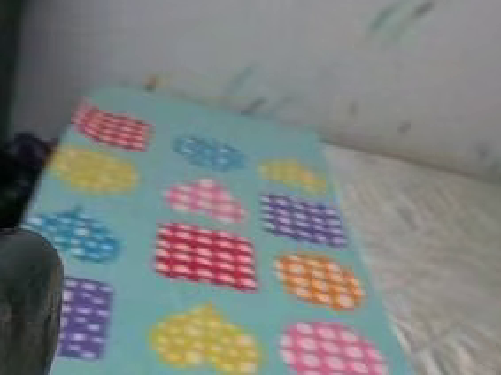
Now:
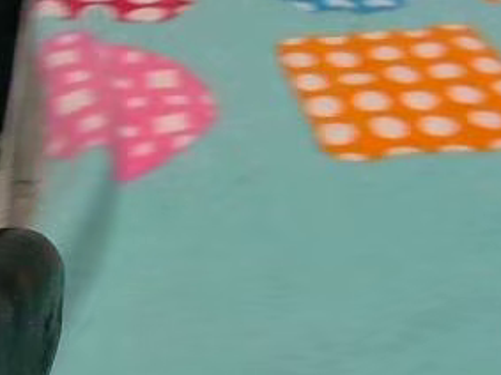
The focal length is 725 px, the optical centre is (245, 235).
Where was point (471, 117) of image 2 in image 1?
out of view
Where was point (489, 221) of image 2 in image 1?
out of view
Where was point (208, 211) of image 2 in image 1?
out of view
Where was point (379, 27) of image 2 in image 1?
out of view
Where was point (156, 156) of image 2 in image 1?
out of view
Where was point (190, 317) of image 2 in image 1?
out of view
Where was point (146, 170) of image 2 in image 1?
out of view
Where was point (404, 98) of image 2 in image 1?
out of view
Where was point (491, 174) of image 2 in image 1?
out of view
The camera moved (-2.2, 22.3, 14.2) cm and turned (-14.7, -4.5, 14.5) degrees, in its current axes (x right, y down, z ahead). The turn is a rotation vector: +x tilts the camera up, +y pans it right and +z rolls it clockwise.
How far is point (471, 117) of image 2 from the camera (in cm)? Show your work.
Same point in image 1: out of view, so can't triangulate
Estimated depth ≈ 39.6 cm
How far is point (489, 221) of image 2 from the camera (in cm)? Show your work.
Same point in image 1: out of view, so can't triangulate
Estimated depth ≈ 32.7 cm
